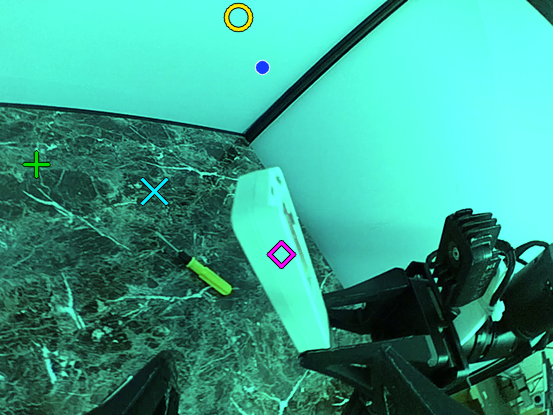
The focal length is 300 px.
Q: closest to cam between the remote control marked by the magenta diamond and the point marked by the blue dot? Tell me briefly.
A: Closer: the remote control marked by the magenta diamond
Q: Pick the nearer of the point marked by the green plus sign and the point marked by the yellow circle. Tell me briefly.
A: I'd say the point marked by the green plus sign.
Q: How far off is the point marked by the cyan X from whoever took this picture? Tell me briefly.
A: It's roughly 18.8 inches from the lens.
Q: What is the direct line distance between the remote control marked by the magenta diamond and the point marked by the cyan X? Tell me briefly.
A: Looks like 16.5 inches.
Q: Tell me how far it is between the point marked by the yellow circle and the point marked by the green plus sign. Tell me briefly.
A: Around 18.0 inches, point to point.
